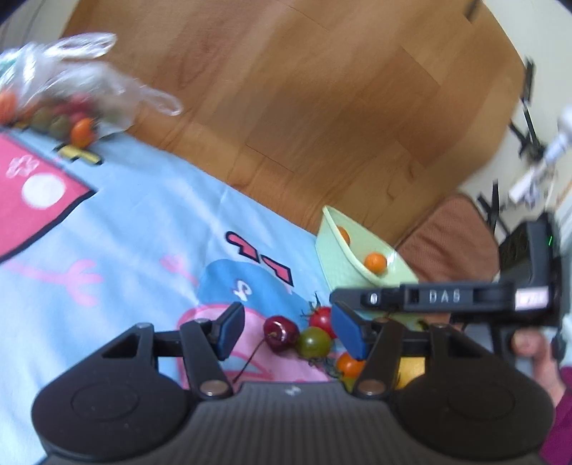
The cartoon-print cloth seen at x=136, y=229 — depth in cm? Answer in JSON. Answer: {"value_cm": 18.0}
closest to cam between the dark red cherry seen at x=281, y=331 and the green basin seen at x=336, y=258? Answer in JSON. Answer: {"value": "dark red cherry"}
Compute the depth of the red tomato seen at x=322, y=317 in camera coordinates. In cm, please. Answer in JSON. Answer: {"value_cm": 20.8}
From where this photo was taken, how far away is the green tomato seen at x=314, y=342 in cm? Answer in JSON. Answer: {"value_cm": 18.7}
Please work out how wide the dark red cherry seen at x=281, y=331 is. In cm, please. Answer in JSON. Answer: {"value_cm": 2.5}
